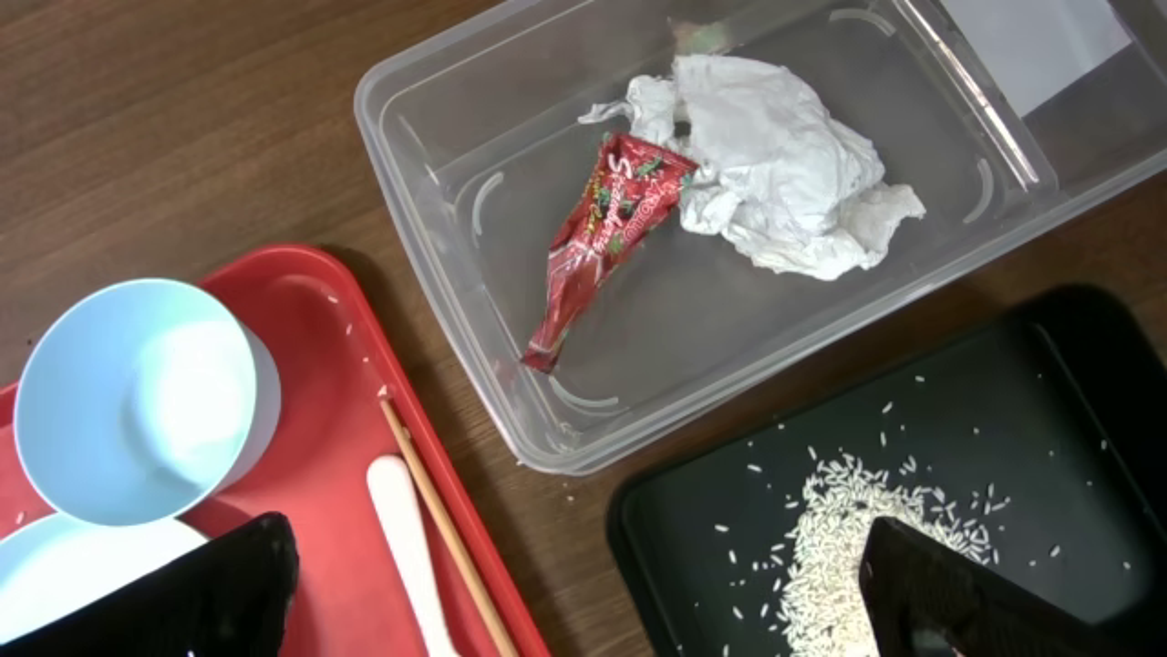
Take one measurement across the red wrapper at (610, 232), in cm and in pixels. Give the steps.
Actual size ≈ 13.3 cm
Edges: (542, 371), (654, 145)
Apparent size = √((654 − 542)² + (371 − 145)²) = 252 px
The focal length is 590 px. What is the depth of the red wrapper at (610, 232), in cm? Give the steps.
Distance = focal length × actual size ÷ apparent size = 590 × 13.3 ÷ 252 = 31.1 cm
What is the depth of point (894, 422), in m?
0.309
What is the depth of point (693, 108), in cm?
29.6
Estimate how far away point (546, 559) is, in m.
0.306
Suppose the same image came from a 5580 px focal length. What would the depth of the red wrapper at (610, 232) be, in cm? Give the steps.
Distance = focal length × actual size ÷ apparent size = 5580 × 13.3 ÷ 252 = 294.5 cm
